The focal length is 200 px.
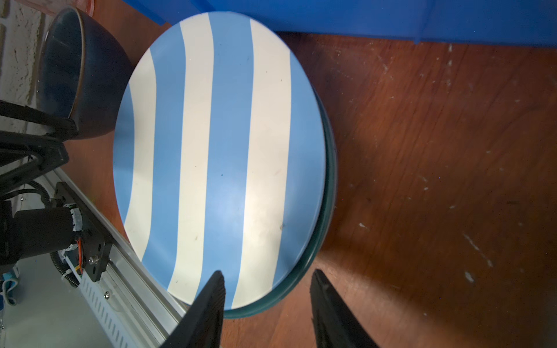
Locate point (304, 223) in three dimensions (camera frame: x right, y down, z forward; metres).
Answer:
(0.021, 0.028, 0.110)

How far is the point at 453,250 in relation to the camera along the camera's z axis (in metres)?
0.110

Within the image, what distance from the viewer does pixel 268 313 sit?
0.535 feet

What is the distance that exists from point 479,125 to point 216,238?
0.171 metres

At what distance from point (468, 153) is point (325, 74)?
0.099 metres

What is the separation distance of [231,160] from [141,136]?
99 millimetres

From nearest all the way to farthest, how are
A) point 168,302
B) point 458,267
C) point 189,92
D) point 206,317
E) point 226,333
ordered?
1. point 206,317
2. point 458,267
3. point 189,92
4. point 226,333
5. point 168,302

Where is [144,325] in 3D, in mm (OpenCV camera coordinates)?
(-150, 179, 238)

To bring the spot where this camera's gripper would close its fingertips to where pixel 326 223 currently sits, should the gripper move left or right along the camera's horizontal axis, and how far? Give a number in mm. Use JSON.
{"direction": "right", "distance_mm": 34}

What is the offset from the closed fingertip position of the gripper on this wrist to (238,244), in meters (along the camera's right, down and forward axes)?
(-0.018, -0.003, 0.037)

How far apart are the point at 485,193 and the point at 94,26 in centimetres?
35.5

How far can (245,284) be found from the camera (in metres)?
0.128

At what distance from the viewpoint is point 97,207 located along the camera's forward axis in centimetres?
31.0

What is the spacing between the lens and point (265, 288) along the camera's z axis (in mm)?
122

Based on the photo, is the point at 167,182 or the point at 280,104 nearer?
the point at 280,104

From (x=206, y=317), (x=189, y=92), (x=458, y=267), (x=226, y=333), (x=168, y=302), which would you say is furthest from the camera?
(x=168, y=302)

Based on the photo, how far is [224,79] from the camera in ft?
0.445

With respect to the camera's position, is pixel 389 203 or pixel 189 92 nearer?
pixel 389 203

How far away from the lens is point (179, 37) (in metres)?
0.150

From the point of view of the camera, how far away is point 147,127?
17.1 cm

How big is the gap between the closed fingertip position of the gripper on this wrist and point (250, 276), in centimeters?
3.7

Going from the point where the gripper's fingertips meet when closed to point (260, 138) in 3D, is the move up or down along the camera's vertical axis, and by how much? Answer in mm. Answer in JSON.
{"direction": "up", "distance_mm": 69}

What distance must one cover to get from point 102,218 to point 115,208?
40 millimetres

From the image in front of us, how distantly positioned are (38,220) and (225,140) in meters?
0.334

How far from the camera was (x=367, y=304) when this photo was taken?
5.09 inches

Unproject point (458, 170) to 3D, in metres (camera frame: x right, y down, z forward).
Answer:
(0.109, 0.000, 0.111)
